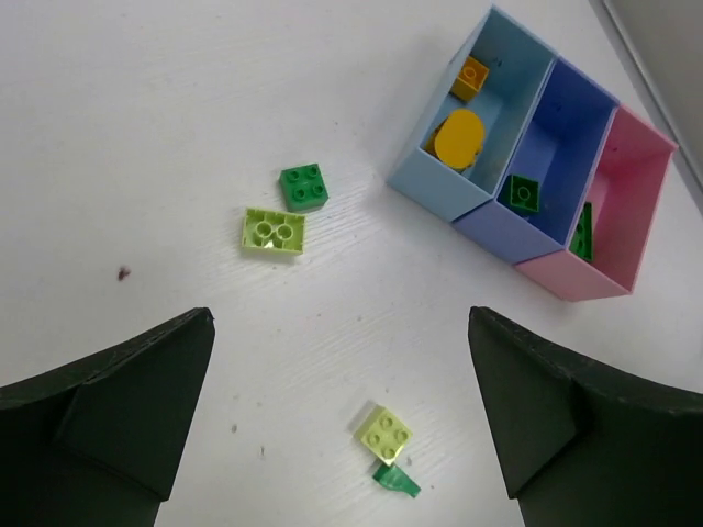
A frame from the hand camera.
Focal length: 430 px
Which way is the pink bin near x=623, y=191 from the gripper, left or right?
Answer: right
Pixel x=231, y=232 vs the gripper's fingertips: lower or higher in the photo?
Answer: Higher.
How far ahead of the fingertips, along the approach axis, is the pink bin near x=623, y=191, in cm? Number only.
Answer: 25.5
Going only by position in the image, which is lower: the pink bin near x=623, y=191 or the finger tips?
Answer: The finger tips.
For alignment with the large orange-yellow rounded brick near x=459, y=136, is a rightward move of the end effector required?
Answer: Yes.
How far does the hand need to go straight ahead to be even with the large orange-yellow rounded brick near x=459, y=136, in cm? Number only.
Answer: 25.0
